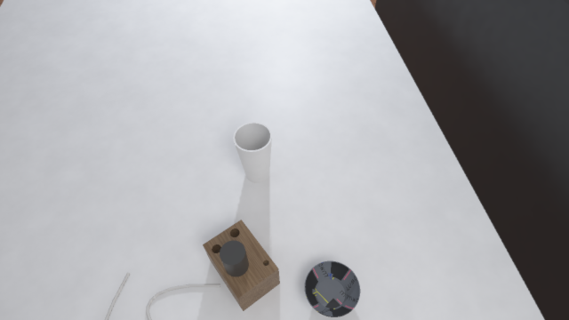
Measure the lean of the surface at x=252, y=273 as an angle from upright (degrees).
89°
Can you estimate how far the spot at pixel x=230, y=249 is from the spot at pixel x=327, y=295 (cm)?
17.9 cm
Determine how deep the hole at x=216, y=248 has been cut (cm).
1.8 cm
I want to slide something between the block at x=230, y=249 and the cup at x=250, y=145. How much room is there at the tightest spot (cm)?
10.6 cm
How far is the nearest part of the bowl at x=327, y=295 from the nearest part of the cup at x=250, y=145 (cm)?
19.4 cm
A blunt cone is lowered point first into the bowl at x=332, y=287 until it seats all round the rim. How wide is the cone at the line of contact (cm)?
8.1 cm
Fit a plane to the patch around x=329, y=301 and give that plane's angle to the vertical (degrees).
90°
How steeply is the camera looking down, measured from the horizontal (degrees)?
54°
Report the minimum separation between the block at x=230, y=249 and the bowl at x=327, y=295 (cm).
3.9 cm
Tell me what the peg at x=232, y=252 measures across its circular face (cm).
3.5 cm
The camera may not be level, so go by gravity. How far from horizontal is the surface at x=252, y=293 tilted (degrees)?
89°
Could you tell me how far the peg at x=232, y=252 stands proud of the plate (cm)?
4.8 cm
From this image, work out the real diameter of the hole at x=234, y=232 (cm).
1.5 cm
